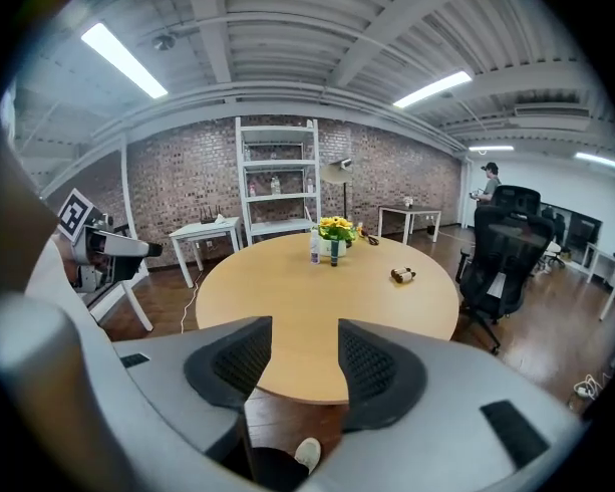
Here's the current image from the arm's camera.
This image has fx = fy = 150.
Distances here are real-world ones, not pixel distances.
- From pixel 250,357, how far is pixel 361,264? Round it. Reply in plain English.
- The distance is about 0.6 metres.
- What distance is pixel 219,149 from the camera at? Round it. Reply in plain English.
- 1.9 metres, roughly.
- Pixel 225,163 is how far from the camera? Round it. Reply in plain English.
- The camera is 2.0 metres from pixel 225,163.
- I need to know: is pixel 407,197 over 7 metres from the camera?
- No
